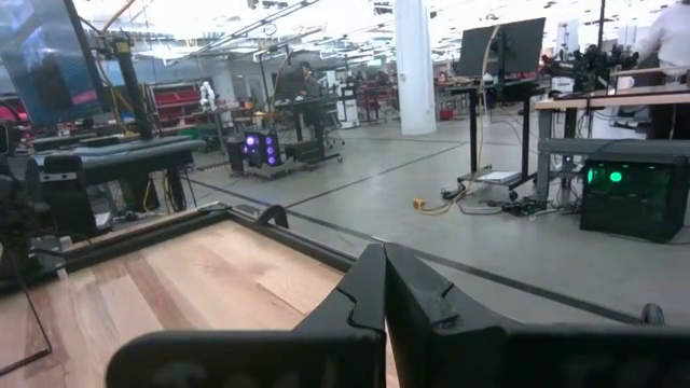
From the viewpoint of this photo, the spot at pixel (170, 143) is 113 centimeters away.
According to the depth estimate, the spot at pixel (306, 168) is 510 centimeters from the camera.
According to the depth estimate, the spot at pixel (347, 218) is 306 centimeters from the camera.
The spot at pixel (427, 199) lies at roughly 327 centimeters from the camera.
